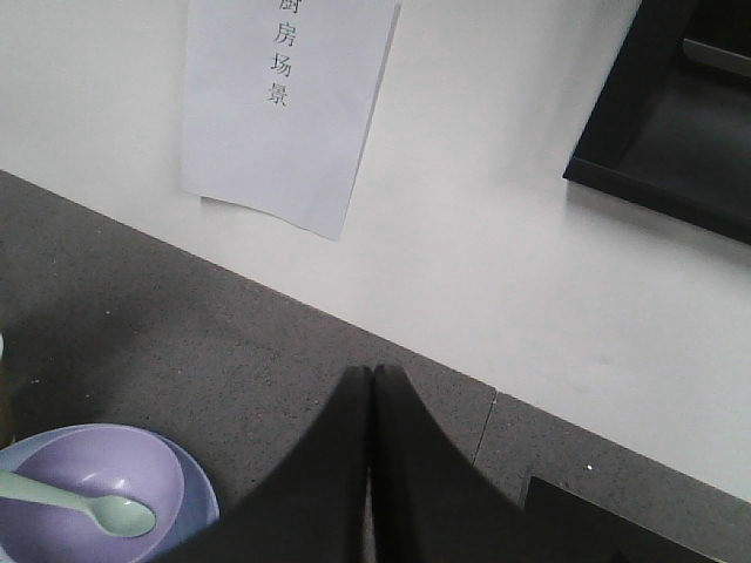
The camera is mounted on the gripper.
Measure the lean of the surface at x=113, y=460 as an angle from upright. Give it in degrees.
55 degrees
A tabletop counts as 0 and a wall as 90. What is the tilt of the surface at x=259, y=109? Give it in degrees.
88 degrees
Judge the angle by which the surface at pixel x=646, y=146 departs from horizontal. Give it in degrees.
80 degrees
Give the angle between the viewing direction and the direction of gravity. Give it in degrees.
53 degrees
